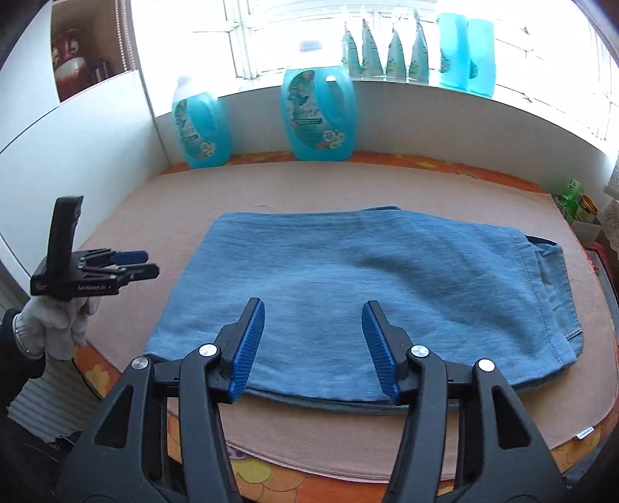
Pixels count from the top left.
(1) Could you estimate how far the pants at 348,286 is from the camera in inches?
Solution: 9.8 inches.
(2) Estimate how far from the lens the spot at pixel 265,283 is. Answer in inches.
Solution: 10.5 inches.
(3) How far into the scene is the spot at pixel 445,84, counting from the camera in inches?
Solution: 17.9 inches.
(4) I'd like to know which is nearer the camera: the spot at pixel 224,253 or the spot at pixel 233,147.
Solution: The spot at pixel 224,253.
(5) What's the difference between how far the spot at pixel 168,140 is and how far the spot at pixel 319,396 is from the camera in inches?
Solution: 18.9 inches.
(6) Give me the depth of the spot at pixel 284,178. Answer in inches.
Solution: 18.6 inches.
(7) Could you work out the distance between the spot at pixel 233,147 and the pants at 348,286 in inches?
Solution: 22.4 inches.
